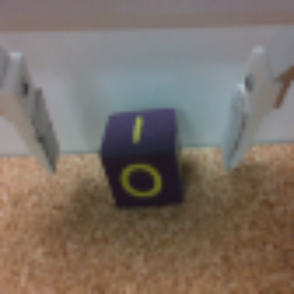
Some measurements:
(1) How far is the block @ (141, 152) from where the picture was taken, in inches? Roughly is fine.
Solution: Approximately 7 inches.
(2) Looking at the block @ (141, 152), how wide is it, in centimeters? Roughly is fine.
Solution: About 3 centimeters.
